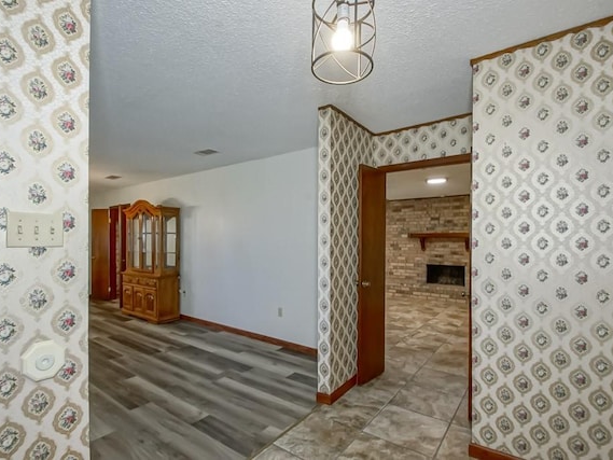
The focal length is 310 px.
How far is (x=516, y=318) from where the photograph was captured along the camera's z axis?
1786 millimetres

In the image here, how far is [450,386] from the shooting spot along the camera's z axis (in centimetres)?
293

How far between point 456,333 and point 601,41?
4076mm

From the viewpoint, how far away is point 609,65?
157cm

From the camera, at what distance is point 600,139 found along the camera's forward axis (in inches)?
62.5

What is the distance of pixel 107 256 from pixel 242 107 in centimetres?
589

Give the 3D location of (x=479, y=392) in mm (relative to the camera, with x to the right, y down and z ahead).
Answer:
(1070, 1002, 1887)

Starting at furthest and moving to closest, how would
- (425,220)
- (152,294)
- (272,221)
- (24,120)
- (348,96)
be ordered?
(425,220)
(152,294)
(272,221)
(348,96)
(24,120)

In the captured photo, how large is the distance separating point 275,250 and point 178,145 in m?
1.75

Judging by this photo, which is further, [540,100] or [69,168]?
[540,100]

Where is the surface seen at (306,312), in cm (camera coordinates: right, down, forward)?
(0, 102, 380)

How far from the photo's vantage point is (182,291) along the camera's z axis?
5281 mm

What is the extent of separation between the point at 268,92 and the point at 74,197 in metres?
1.66

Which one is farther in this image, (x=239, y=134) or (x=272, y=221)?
(x=272, y=221)

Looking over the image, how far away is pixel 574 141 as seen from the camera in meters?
1.65

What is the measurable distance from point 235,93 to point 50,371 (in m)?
2.06

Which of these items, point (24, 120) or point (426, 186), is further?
point (426, 186)

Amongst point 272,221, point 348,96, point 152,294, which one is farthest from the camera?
point 152,294

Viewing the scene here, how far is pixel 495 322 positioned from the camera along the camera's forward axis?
72.8 inches

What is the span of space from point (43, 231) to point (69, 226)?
0.07m

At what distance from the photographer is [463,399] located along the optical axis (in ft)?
8.74

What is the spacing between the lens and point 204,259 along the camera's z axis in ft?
16.4

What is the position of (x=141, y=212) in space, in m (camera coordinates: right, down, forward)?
(-2.85, -0.30, 5.38)
